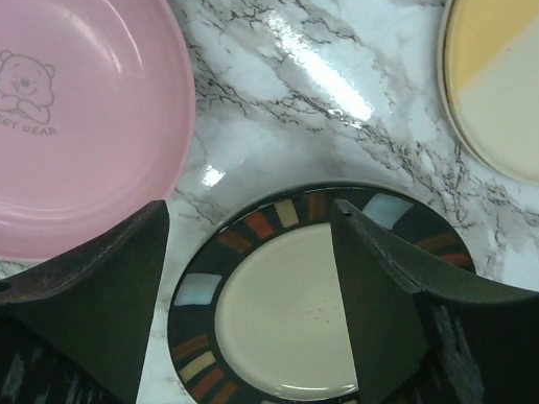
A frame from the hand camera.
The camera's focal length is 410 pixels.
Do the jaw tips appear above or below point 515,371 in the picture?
above
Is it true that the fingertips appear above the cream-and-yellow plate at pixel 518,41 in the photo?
no
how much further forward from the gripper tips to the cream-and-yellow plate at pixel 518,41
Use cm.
approximately 13.9 cm
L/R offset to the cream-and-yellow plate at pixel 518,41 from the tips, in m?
right: 0.168 m
